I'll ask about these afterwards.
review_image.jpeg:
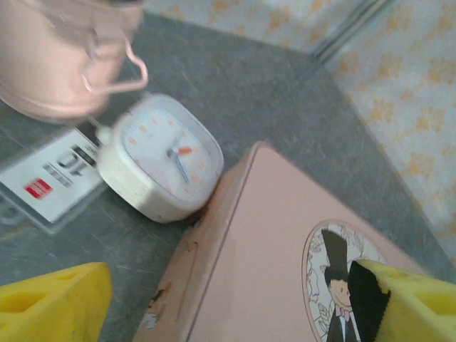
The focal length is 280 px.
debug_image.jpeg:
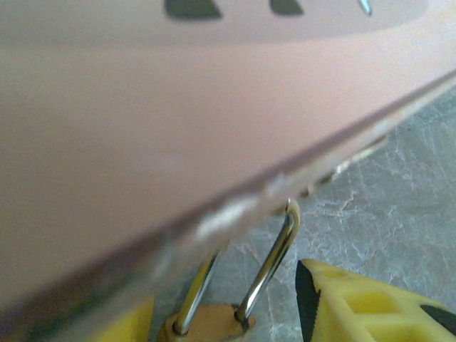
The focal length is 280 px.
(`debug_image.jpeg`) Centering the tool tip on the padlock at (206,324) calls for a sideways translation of 0.6 centimeters left.
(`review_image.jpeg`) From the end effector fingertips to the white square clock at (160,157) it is 14.3 centimeters.
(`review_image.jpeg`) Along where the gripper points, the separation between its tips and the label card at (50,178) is 10.0 centimeters.
